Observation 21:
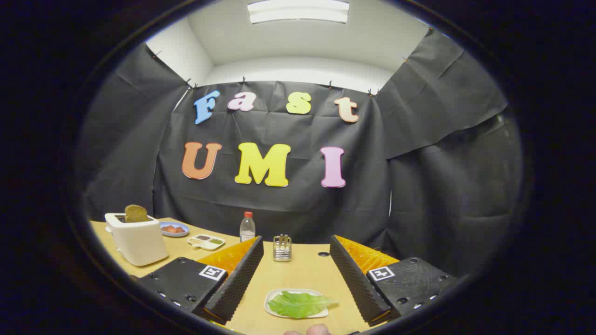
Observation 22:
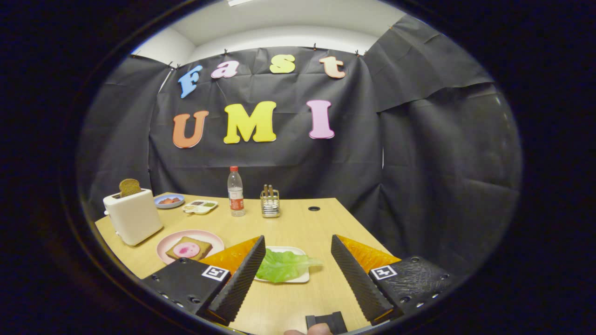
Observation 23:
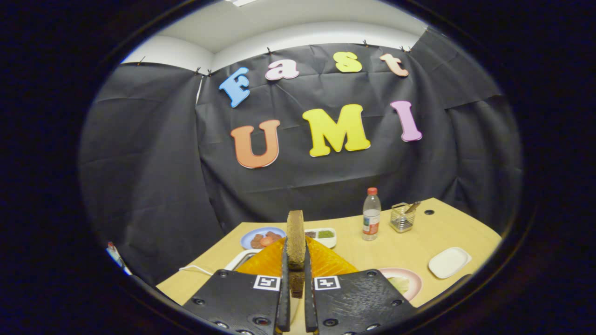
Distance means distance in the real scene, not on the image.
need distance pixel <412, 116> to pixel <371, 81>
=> 37.5 centimetres
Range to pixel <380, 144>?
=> 78.7 centimetres
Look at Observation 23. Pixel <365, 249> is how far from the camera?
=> 42.3 centimetres
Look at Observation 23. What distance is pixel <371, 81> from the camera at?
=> 73.5 centimetres
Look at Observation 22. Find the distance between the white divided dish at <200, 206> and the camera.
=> 58.2 centimetres
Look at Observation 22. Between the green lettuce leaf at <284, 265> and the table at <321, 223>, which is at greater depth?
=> the table
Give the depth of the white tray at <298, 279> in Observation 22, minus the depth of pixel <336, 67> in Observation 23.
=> -53.3 centimetres
